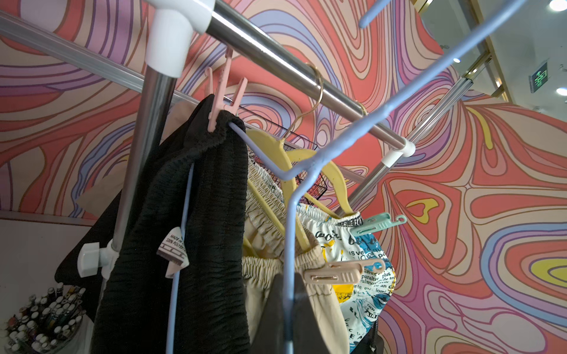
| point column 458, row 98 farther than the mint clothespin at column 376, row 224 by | 453 millimetres |
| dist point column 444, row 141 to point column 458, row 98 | 157 millimetres |
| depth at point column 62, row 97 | 424 millimetres |
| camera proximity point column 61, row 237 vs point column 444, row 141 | point column 61, row 237 |
